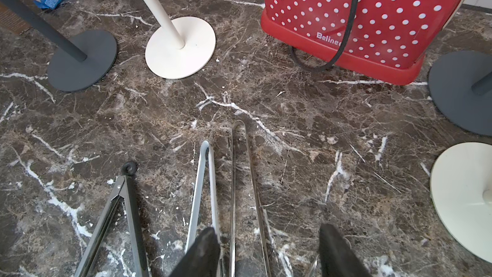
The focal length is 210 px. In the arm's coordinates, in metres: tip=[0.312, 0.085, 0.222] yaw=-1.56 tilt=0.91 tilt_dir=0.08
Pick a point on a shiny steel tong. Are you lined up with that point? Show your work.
Shiny steel tong: pixel (238, 122)
Spot straight below the gripper: (281, 229)
Offset right in the image ≈ -0.068 m
Offset up in the image ≈ 0.145 m
Image right, in the arm's axes = (cos(yaw), sin(yaw)) = (cos(-1.56), sin(-1.56)) = (0.011, -1.000)
Image up, in the arm's axes = (-sin(yaw), cos(yaw)) = (1.000, 0.011)
Move = offset right · image right + offset up · image up = -0.068 · (0.011, -1.000) + 0.145 · (1.000, 0.011) = (0.144, 0.070) m
Target = tip + move = (0.312, 0.085) + (0.144, 0.070) = (0.456, 0.155) m
Length of the move = √(0.144² + 0.070²) = 0.160 m
Lined up (within 0.02 m)? 0.160 ≥ 0.02, so no
